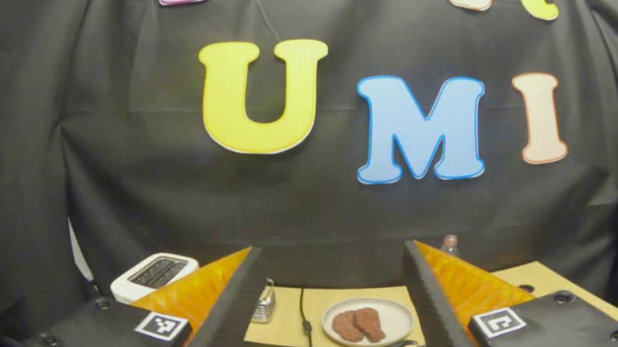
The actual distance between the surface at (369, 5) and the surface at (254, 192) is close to 27.6 inches.
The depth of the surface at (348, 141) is 30.0 inches.
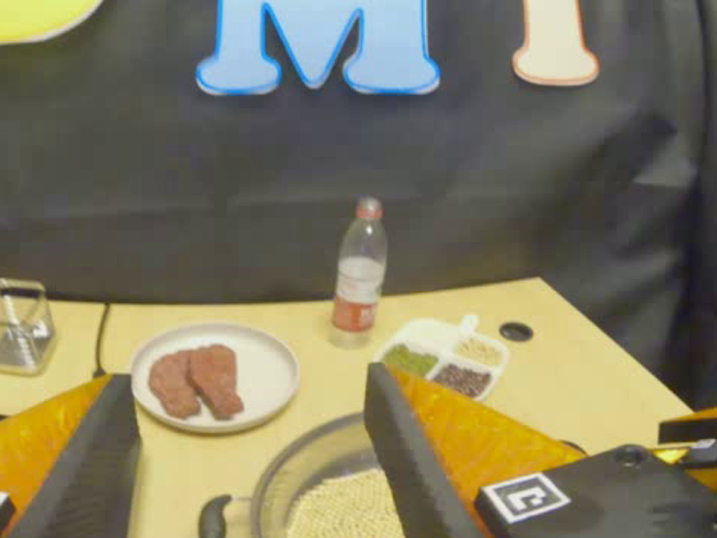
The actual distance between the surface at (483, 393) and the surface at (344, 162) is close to 16.9 inches.
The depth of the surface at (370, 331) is 28.4 inches.
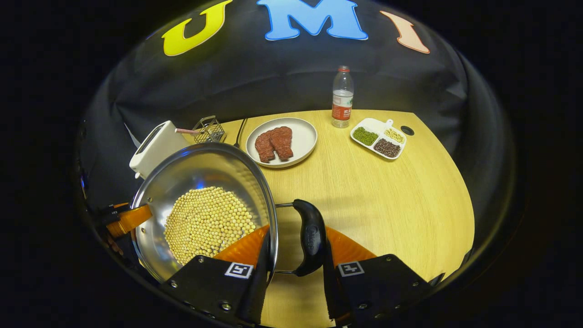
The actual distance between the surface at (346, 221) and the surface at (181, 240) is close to 12.2 inches.
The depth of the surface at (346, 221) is 10.4 inches.
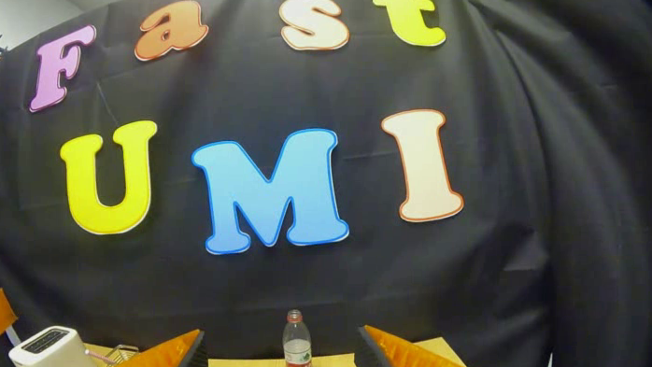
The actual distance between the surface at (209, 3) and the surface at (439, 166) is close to 34.0 inches.
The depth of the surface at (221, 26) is 28.7 inches.
